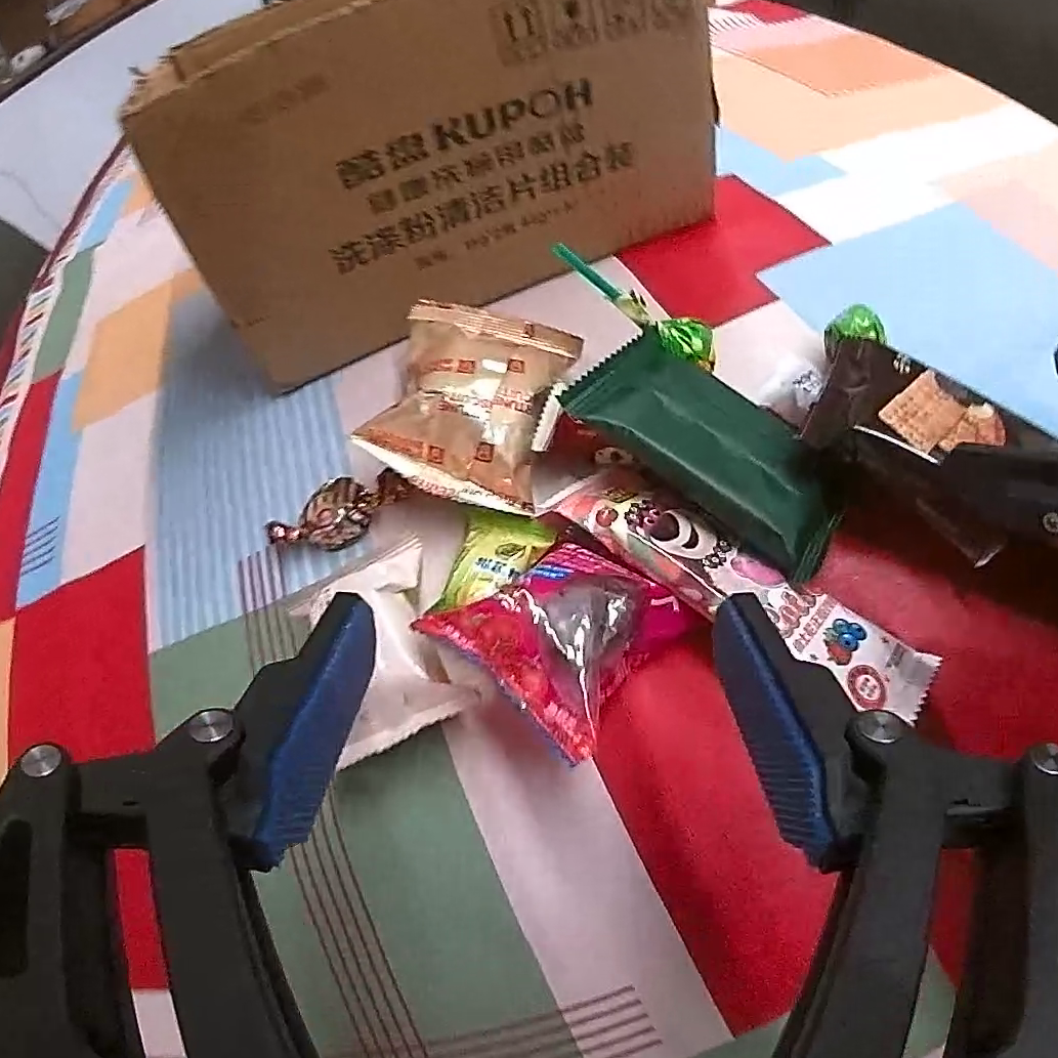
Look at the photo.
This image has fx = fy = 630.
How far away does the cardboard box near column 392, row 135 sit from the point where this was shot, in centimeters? 20.8 cm.
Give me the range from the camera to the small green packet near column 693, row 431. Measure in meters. Estimated at 0.188 m.
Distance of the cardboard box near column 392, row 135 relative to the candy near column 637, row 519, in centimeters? I get 16.1 cm.
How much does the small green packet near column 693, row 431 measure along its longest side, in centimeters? It comes to about 9.0 cm.
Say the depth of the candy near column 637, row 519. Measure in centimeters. About 18.2 cm from the camera.
